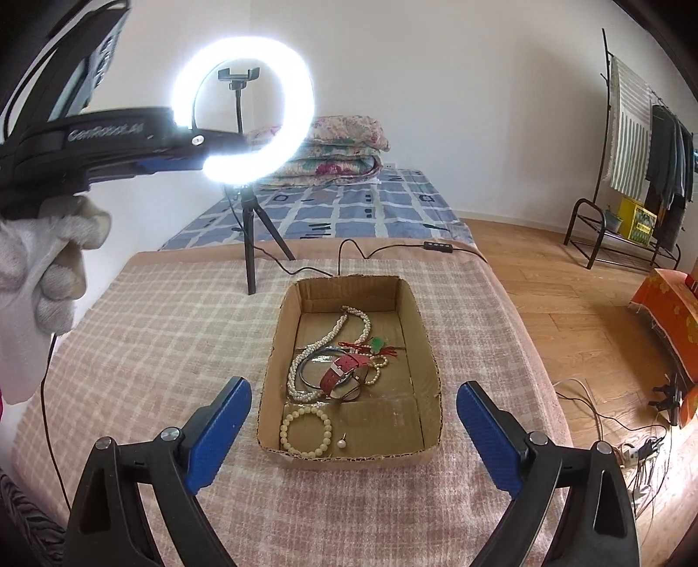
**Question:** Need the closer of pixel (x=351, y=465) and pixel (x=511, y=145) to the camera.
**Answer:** pixel (x=351, y=465)

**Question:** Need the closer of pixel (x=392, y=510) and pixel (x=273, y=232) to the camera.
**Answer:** pixel (x=392, y=510)

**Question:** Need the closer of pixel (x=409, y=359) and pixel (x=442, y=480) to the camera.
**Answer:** pixel (x=442, y=480)

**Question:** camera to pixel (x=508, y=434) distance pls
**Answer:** approx. 0.068 m

